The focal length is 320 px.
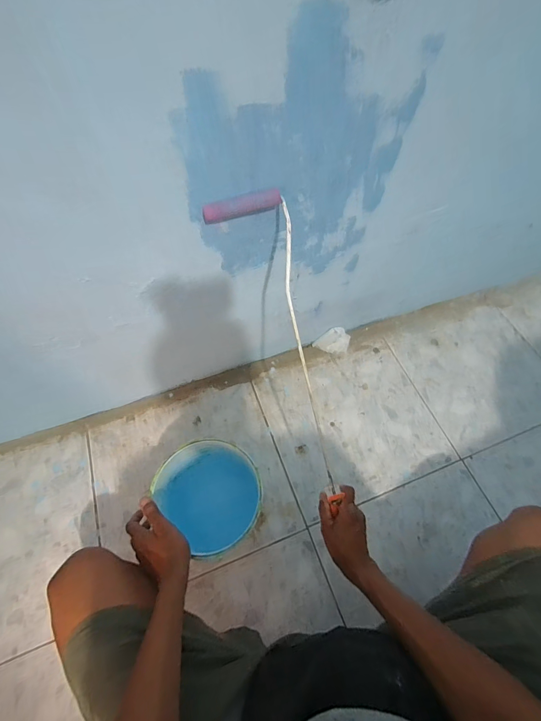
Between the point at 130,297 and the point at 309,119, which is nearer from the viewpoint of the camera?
the point at 309,119

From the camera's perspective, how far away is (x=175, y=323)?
0.591 m

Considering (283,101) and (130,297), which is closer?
(283,101)

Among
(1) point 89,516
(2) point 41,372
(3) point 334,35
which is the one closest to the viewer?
(3) point 334,35

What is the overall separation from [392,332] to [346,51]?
2.242ft

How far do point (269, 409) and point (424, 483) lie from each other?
39.1cm

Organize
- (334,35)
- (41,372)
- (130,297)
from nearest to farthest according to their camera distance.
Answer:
(334,35) < (130,297) < (41,372)

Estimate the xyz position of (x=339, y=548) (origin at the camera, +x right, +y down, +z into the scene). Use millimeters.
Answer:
(104, 284, 478)

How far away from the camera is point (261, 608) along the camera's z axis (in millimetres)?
593

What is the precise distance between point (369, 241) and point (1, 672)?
0.992m

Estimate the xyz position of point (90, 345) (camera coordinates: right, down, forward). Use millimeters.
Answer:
(-313, -26, 555)

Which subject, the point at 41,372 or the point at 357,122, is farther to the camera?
the point at 41,372

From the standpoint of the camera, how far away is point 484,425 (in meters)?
0.795

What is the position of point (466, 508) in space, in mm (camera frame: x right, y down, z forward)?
(430, 324, 698)

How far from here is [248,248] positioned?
19.89 inches

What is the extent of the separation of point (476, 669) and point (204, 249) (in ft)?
1.946

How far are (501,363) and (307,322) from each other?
56.1cm

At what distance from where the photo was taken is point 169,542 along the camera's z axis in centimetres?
46.1

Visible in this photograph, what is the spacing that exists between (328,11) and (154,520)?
0.636m

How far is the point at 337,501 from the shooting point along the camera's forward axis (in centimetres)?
50.5

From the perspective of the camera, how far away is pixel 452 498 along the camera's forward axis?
70.8 centimetres

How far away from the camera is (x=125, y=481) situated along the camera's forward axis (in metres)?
0.690

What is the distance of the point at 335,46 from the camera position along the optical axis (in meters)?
0.326
